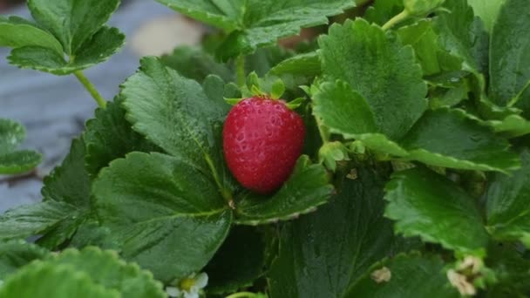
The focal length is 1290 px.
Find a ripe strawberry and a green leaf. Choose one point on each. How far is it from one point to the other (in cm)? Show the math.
Ripe strawberry: at (262, 143), depth ≈ 46.8 cm
Green leaf: at (177, 115), depth ≈ 49.0 cm
Gap across the image ≈ 3.4 cm
Depth gap = 49.0 − 46.8 = 2.2 cm
Straight-line distance = √(gap across the image² + depth gap²) = √(3.4² + 2.2²) = 4.0 cm
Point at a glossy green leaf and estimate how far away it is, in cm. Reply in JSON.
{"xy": [162, 213], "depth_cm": 47.2}
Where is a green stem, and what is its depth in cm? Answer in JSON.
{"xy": [91, 89], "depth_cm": 54.8}
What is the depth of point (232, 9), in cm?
53.1
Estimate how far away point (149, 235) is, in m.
0.46
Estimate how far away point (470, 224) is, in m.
0.44
